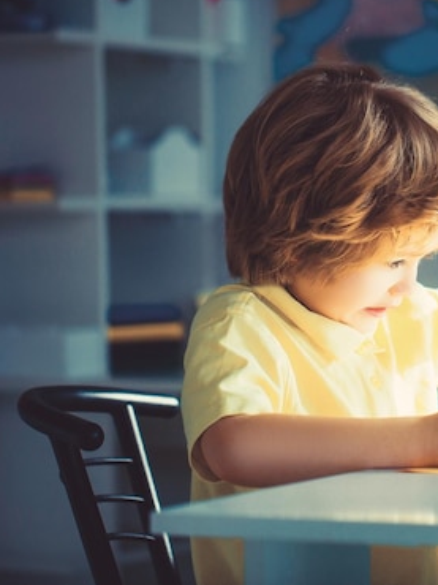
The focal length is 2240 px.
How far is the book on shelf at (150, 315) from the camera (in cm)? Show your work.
Edge pixels: (107, 314), (182, 312)
True size ≈ 11.7 cm
Size in the image = sqrt((182 - 107)^2 + (314 - 312)^2) = 75 px
Depth = focal length * true size / size in the image = 2240 * 11.7 / 75 = 349.4 cm
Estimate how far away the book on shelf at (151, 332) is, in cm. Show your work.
Edge pixels: (106, 335), (185, 330)
True size ≈ 12.4 cm
Size in the image = sqrt((185 - 106)^2 + (335 - 330)^2) = 79 px
Depth = focal length * true size / size in the image = 2240 * 12.4 / 79 = 351.6 cm
